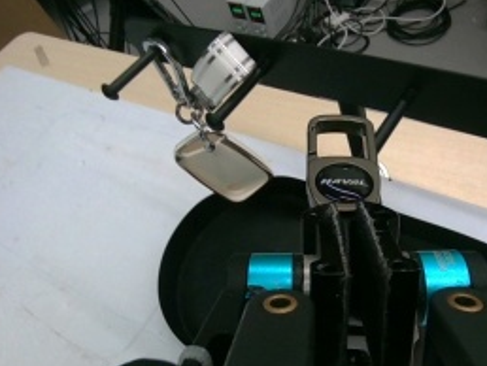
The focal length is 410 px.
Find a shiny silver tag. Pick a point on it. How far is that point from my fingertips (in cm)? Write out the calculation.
Where the fingertips would meet: pixel (336, 246), depth ~ 11.2 cm
Shiny silver tag: pixel (233, 172), depth ~ 28.7 cm
Ahead = object depth - fingertip depth = 28.7 - 11.2 = 17.5 cm
Right of the fingertips ~ -5.8 cm
Down from the fingertips ~ -4.1 cm
Total distance = sqrt(ahead**2 + right**2 + down**2) = sqrt(17.5**2 + (-5.8)**2 + (-4.1)**2) = 18.9 cm
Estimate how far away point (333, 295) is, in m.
0.081
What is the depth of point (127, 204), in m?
0.402
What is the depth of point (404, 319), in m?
0.081
